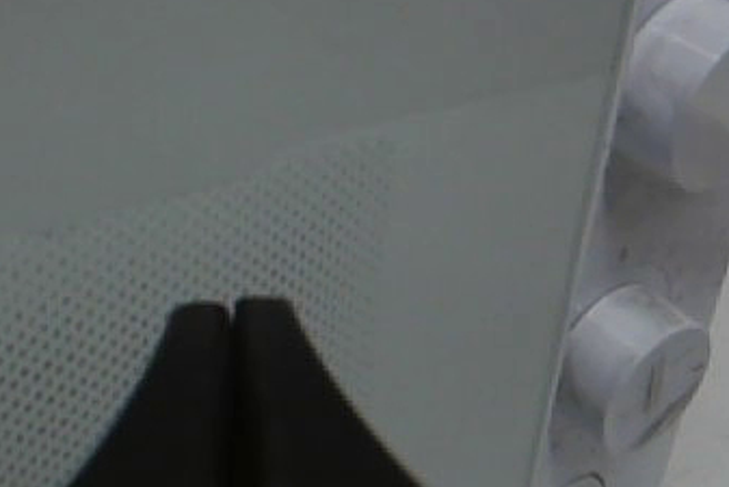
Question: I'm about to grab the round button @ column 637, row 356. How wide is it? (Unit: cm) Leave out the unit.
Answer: 3.0

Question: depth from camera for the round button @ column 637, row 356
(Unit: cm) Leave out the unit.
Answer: 23.4

